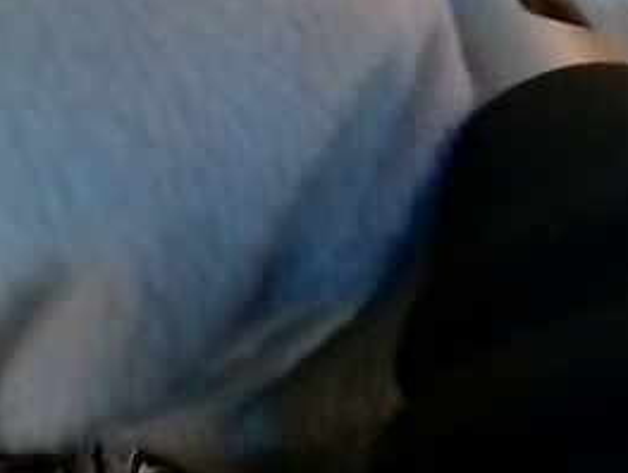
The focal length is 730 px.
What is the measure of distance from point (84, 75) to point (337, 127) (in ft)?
0.07

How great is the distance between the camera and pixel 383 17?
63mm

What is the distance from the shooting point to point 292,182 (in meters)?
0.06

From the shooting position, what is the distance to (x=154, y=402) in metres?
0.07

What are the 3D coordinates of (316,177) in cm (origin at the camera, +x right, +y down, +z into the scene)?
(0.0, -0.5, 6.1)

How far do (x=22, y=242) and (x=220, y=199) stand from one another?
16mm

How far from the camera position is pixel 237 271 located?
0.06 metres

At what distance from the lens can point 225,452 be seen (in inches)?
2.68

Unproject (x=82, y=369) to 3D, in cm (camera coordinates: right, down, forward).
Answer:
(-2.0, 1.1, 6.3)

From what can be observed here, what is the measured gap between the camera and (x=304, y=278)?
0.06 m

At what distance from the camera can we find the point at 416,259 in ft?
0.20

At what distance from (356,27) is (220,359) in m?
0.03

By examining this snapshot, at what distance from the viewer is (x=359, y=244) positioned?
0.06 meters

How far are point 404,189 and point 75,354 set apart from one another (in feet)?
0.10

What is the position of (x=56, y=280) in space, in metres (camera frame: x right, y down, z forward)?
(-0.021, 0.003, 0.059)

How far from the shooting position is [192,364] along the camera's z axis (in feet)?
0.21

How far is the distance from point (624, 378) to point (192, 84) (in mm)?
37
